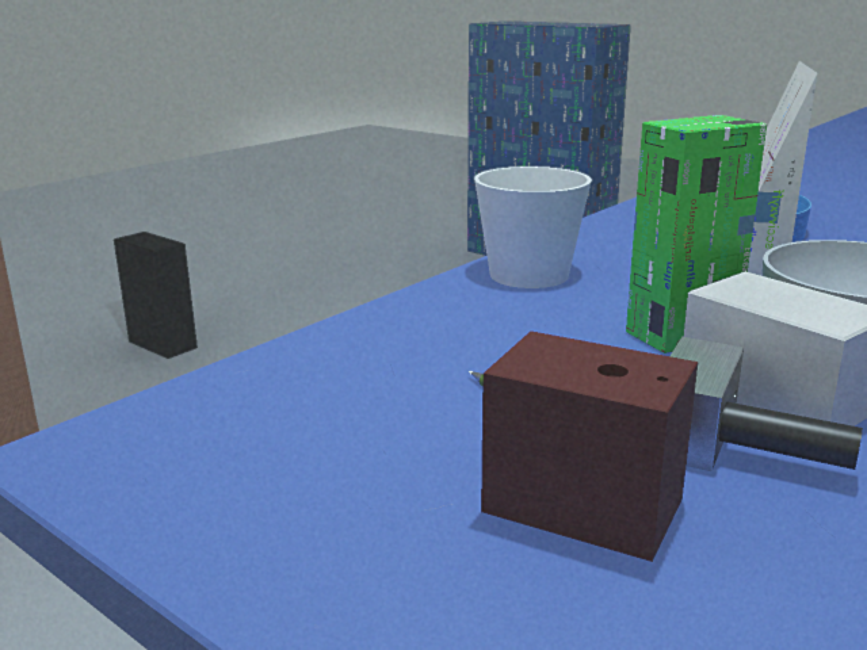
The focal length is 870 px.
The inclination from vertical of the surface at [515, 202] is 10 degrees.
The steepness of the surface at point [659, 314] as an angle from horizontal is 90 degrees.
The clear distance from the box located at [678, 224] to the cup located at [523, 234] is 3.4 inches.
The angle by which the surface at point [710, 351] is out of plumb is 90 degrees.
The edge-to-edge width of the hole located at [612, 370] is 0.5 inches.
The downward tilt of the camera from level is 22 degrees.
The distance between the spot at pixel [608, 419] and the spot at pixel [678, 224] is 8.4 inches.
